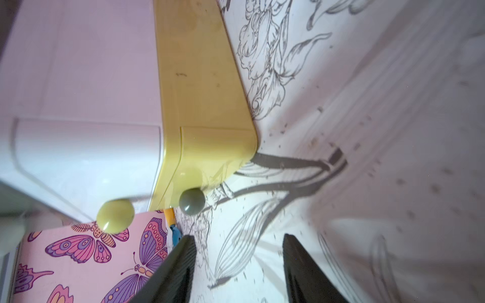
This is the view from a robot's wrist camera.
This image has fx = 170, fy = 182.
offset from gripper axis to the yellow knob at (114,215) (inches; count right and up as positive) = -4, -1
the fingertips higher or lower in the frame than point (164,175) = lower
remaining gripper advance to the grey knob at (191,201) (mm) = 74
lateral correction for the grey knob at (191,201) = left
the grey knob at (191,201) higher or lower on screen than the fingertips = higher
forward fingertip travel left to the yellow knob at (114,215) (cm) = 5
